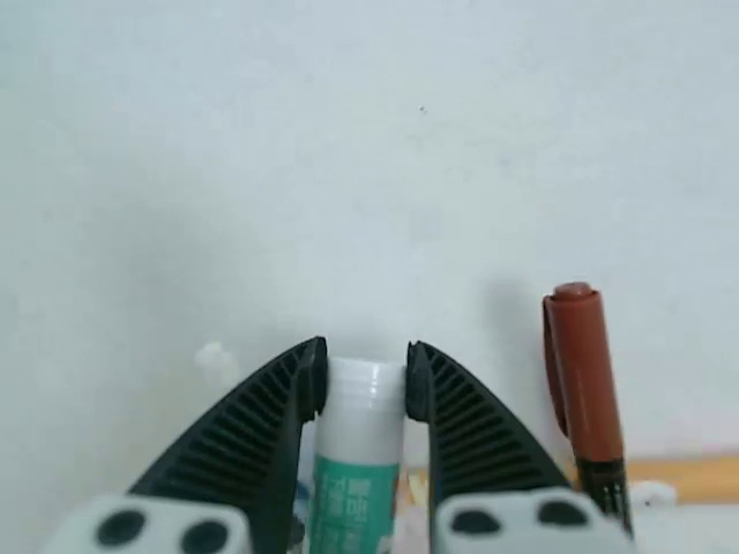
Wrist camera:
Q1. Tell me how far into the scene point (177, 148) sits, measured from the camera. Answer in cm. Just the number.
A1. 17.2

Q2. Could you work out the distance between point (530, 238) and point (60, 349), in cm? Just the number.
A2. 16.6

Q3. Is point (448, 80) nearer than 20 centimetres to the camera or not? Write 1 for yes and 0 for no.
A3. 1

